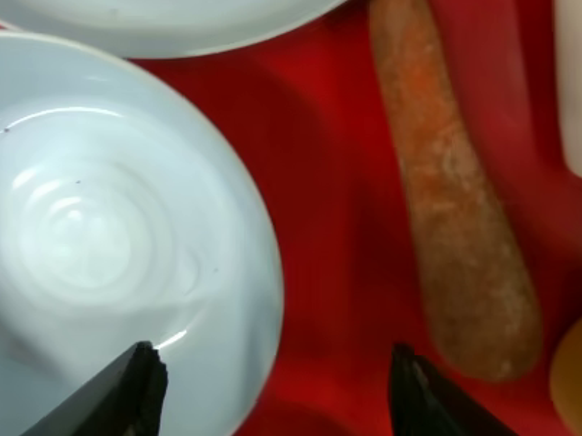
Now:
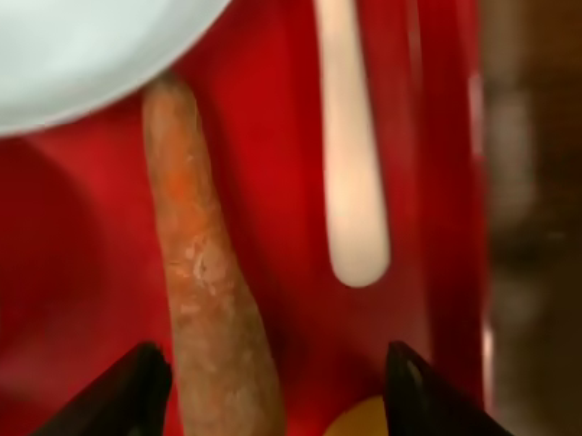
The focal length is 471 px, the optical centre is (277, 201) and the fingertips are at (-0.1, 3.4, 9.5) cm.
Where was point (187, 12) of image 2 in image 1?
out of view
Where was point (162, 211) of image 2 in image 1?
[404, 109]
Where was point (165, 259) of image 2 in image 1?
[405, 163]
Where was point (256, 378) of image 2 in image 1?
[518, 274]
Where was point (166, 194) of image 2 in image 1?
[408, 90]
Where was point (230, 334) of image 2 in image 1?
[487, 229]
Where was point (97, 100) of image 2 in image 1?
[334, 0]
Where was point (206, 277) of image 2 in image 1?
[458, 171]
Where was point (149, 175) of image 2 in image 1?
[381, 78]
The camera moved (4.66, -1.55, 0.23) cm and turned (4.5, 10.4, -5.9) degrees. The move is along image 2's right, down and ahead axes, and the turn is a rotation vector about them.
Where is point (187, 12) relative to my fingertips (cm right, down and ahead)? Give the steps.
In image 1: out of view, so can't triangulate
Estimated depth ≈ 13.4 cm
Right of the camera = (x - centre x) · depth / focal length = (187 - 277) · 13.4 / 471 = -2.6 cm
Down from the camera = (y - centre y) · depth / focal length = (12 - 201) · 13.4 / 471 = -5.4 cm
Offset = (right, down, depth) - fingertips = (-2.6, -5.4, 13.4) - (-0.1, 3.4, 9.5) = (-2.5, -8.8, 3.9) cm
Would the fingertips close on that exact spot? no
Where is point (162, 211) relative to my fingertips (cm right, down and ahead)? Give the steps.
In image 1: (404, 109)
Lens distortion: small
Without the rotation = (404, 109) rotated by (-4.5, -10.4, 5.9) degrees = (321, 158)
Shift in x = 321 - 162 = 159 px
Pixels from centre = 321 - 277 = 44 px
Depth = (focal length · move right - pixels from centre · move ahead) / shift = (471 · 4.66 - 44 · 0.23) / 159 = (2194.86 - 10.12) / 159 = 2184.74 / 159 = 13.7 cm
Right of the camera = (x - centre x) · depth / focal length = (162 - 277) · 13.7 / 471 = -3.3 cm
Down from the camera = (y - centre y) · depth / focal length = (211 - 201) · 13.7 / 471 = 0.3 cm
Offset = (right, down, depth) - fingertips = (-3.3, 0.3, 13.7) - (-0.1, 3.4, 9.5) = (-3.2, -3.1, 4.2) cm
Would the fingertips close on that exact spot? no
